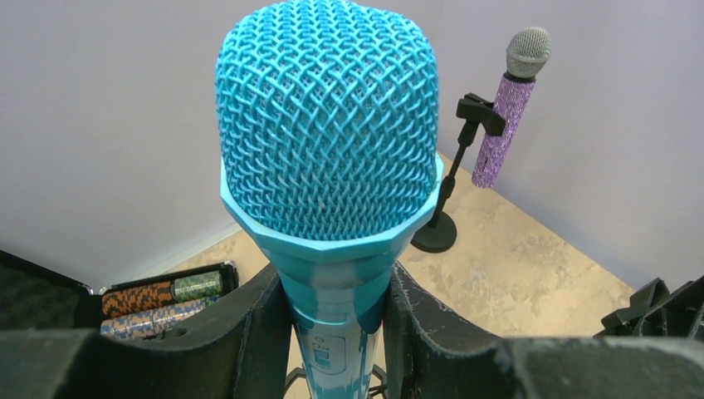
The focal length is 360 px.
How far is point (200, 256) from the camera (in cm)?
64.7
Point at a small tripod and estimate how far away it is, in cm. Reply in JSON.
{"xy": [433, 240], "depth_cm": 70.3}
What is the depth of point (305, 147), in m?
0.061
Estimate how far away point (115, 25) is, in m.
0.393
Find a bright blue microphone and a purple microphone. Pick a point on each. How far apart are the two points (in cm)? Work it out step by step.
Bright blue microphone: at (326, 70), depth: about 5.8 cm
Purple microphone: at (529, 46), depth: about 42.1 cm
Gap in the image plane: about 26.6 cm
Depth gap = 42.1 - 5.8 = 36.3 cm
Distance = sqrt(gap in the image plane^2 + depth gap^2) = sqrt(26.6^2 + 36.3^2) = 45.0 cm
